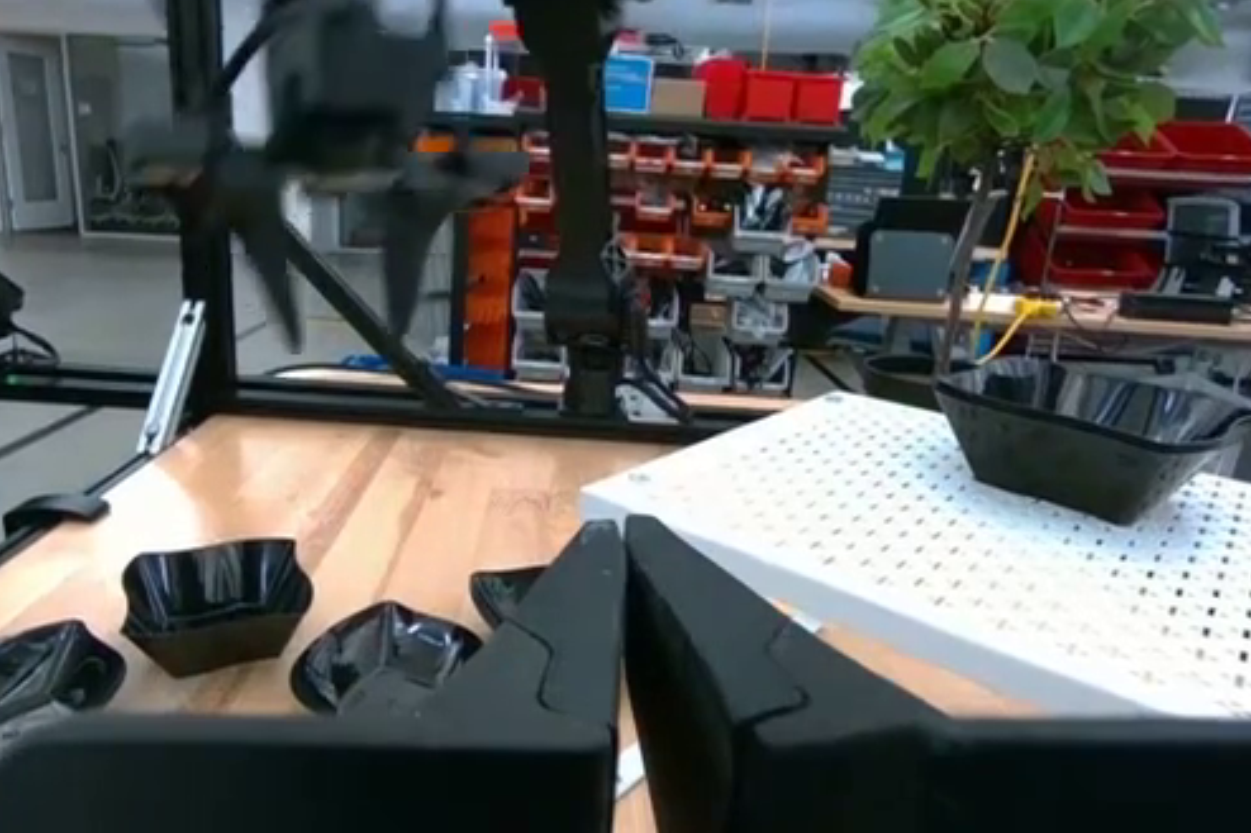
What would you say the width of the small square glossy black plate at column 193, row 581 is (cm)? Leave out the unit. Answer: 9.4
Quick check: how far is the small square glossy black plate at column 193, row 581 from the potted plant at column 1021, row 46 (cm)? Leave out the unit. Answer: 58.9
